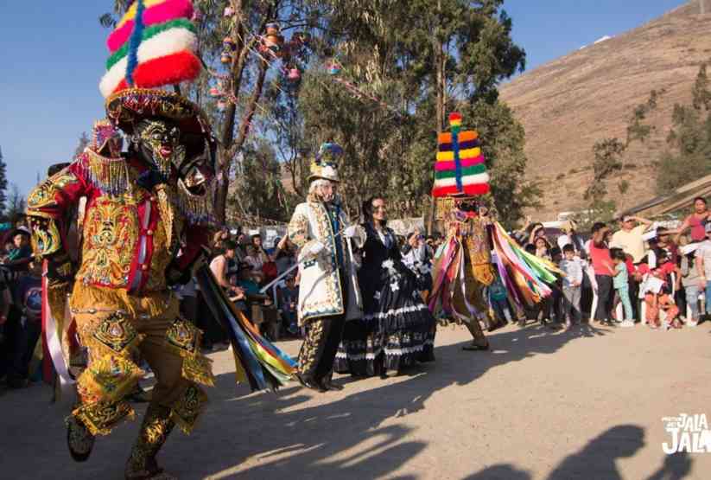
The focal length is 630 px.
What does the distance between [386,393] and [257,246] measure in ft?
19.1

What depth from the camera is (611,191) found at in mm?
54531

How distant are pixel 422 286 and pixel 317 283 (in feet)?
8.47

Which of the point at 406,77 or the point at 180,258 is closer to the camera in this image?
the point at 180,258

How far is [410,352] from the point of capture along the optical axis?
6797 mm

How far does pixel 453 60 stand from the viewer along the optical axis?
86.0ft

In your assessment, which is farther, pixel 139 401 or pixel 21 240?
pixel 21 240

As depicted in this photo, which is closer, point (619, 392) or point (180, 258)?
point (180, 258)

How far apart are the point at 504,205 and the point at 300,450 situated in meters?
26.6

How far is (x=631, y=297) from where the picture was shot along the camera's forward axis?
37.7ft

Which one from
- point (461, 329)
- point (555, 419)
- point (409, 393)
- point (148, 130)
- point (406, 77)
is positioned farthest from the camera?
point (406, 77)

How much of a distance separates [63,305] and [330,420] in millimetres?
2313

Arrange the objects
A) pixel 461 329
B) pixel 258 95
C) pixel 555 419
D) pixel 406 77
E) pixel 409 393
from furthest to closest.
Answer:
pixel 406 77, pixel 258 95, pixel 461 329, pixel 409 393, pixel 555 419

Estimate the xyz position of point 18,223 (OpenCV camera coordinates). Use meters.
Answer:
(-4.38, -0.21, 8.24)

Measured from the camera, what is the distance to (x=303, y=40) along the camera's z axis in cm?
1515

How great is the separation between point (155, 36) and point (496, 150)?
24715 mm

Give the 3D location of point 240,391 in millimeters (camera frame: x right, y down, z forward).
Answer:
(-1192, 1569, 6582)

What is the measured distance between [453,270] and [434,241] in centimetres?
675

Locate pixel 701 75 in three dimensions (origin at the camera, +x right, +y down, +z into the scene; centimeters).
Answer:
(3253, -1541, 5956)

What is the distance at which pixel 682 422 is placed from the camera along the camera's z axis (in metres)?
4.63

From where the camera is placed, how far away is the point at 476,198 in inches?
346

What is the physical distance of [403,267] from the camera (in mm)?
7043

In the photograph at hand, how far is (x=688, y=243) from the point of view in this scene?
11047mm
